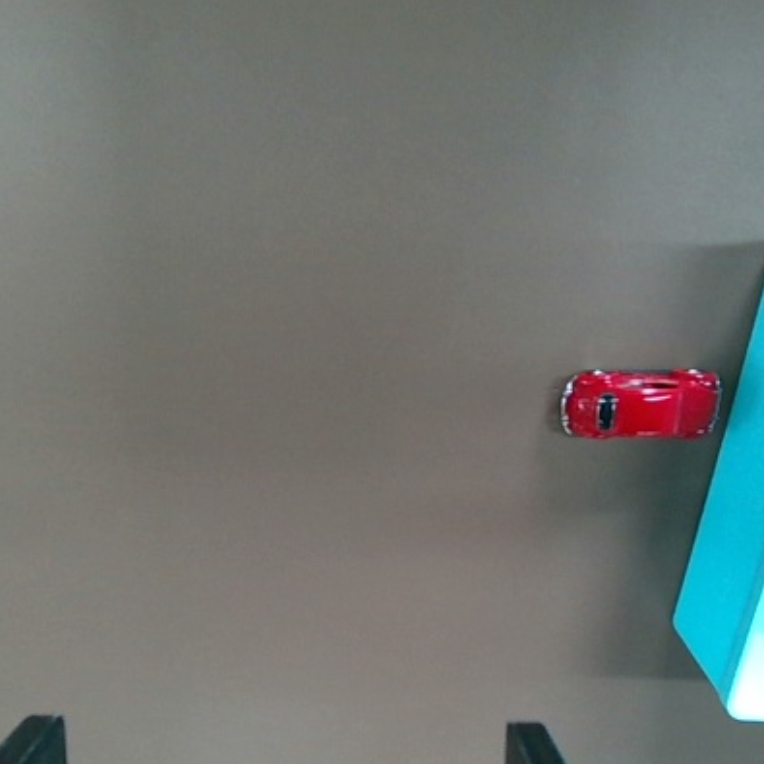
- What's the biggest dimension of the glossy red beetle toy?
- 10.9 centimetres
- How far does the camera sit from the glossy red beetle toy?
- 50.6 centimetres
- Check whether the width of the glossy red beetle toy is under 7 centimetres.
- yep
